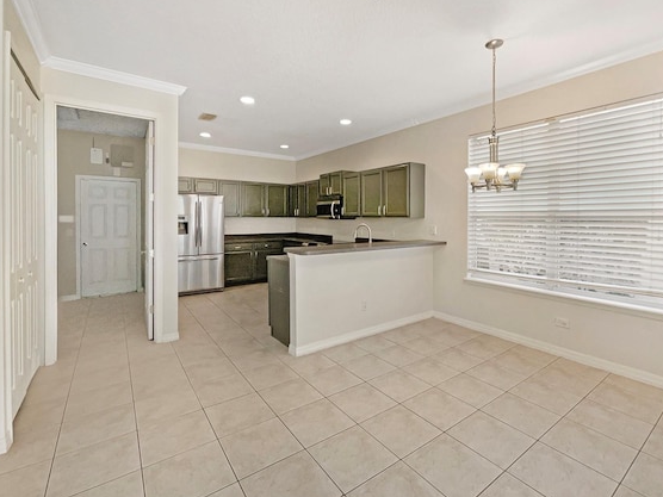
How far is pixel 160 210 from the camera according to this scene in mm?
3746

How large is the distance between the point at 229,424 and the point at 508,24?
3444 mm

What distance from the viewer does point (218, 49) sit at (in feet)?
9.96

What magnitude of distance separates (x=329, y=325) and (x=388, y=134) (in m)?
3.27

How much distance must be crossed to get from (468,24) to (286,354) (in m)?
3.22

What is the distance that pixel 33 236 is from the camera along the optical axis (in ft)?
9.93

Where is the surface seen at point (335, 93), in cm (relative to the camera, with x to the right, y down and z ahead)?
(6, -175, 400)

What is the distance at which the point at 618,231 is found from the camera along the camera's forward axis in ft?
9.92

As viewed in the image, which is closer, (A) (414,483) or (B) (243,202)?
(A) (414,483)

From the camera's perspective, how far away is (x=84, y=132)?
5.95 meters

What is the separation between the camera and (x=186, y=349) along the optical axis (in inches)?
143

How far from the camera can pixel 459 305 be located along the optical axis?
4.41m

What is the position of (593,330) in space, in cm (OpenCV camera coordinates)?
(247, 78, 314)

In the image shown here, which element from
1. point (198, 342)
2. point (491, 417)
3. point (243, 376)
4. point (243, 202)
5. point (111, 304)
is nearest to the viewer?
point (491, 417)

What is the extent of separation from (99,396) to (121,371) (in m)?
0.45

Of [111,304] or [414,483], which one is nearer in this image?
[414,483]

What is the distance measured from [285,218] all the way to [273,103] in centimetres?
399

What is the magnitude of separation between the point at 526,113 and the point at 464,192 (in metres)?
1.06

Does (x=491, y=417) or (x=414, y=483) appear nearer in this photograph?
(x=414, y=483)

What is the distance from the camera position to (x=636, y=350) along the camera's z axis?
2.88m

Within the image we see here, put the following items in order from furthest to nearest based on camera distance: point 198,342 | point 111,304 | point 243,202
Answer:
1. point 243,202
2. point 111,304
3. point 198,342

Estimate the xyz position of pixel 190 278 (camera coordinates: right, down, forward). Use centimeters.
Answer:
(-246, 53, 619)

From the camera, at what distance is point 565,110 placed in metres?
3.33
